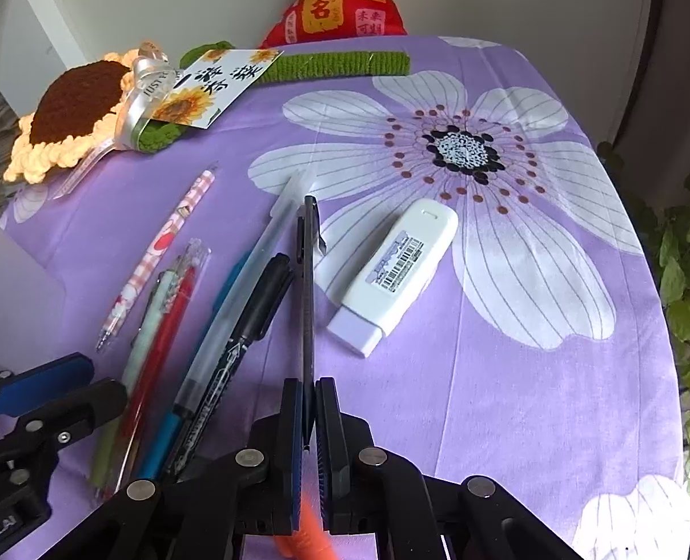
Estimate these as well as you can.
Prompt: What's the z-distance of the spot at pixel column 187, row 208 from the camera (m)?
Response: 0.196 meters from the camera.

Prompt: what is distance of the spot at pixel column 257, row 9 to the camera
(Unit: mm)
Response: The camera is 436 millimeters from the spot at pixel column 257, row 9.

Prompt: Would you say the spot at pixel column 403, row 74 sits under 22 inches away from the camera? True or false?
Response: True

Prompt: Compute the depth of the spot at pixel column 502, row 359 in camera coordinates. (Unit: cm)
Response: Somewhere near 13.3 centimeters.

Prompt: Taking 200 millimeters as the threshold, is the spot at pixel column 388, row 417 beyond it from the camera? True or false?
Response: False

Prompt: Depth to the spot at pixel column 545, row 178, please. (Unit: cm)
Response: Around 18.5 centimeters.

